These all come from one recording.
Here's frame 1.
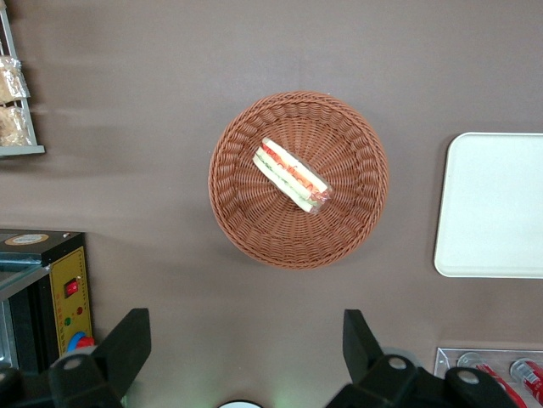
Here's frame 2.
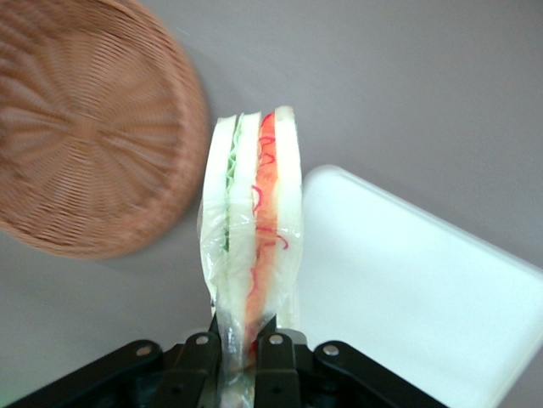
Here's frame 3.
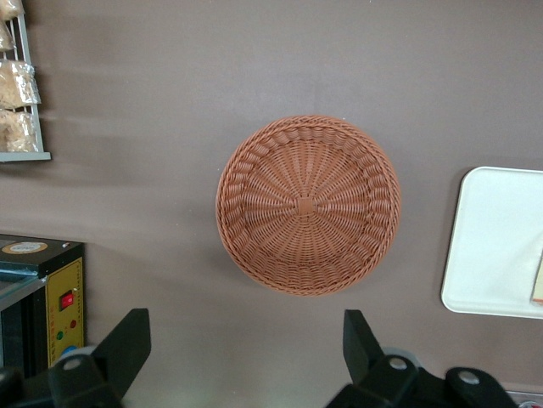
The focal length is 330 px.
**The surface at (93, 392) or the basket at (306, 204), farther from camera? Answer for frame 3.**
Probably the basket at (306, 204).

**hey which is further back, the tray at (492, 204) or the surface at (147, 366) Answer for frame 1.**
The surface at (147, 366), it's more distant.

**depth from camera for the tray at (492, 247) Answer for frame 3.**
582 mm or so.

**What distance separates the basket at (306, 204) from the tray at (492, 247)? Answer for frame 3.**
Somewhere around 342 mm.

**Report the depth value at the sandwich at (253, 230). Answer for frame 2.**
Depth: 139 mm.

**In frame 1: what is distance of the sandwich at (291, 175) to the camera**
That's 491 mm.

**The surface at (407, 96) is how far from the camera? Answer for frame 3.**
That's 539 mm.

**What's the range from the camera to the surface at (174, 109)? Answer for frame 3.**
Roughly 554 mm from the viewpoint.

